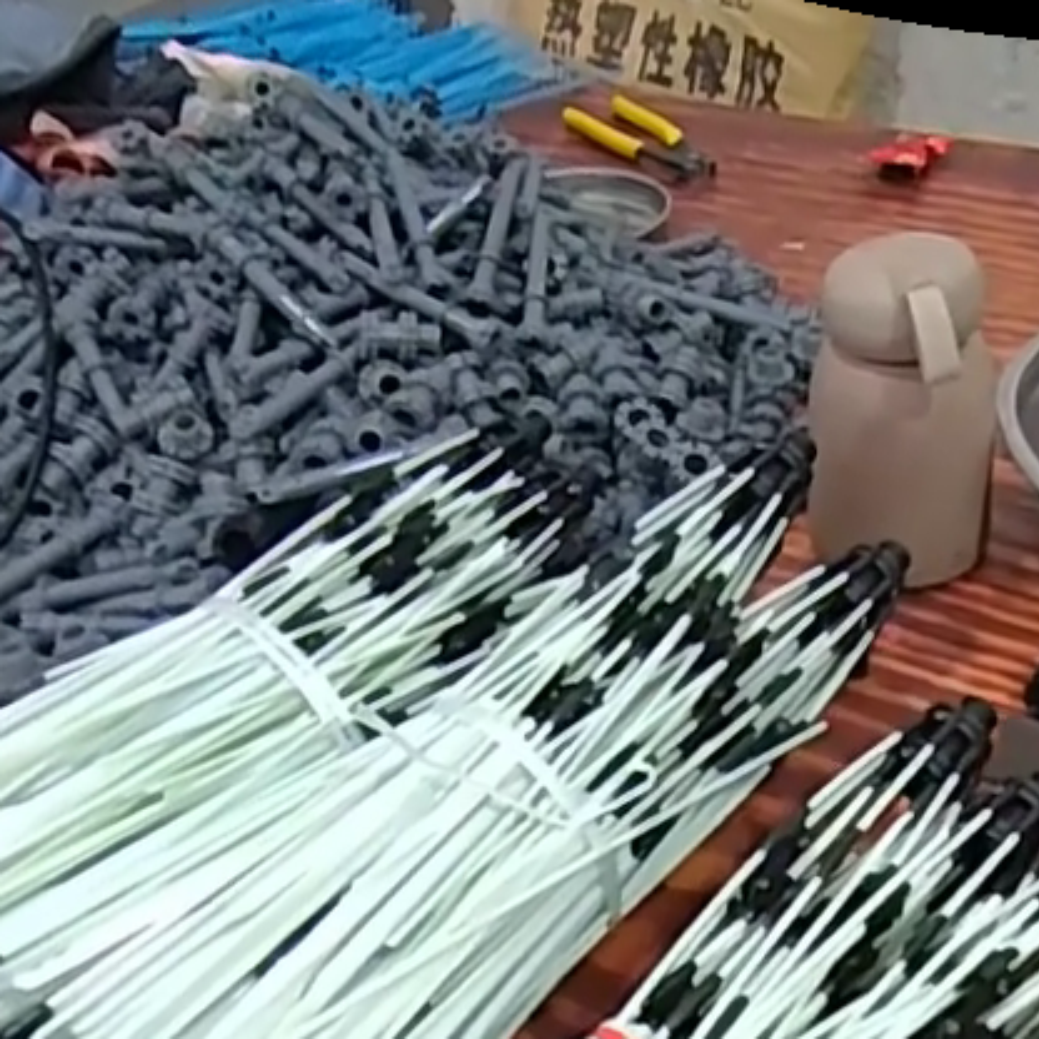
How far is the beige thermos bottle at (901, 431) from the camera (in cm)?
59.4
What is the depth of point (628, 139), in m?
1.05
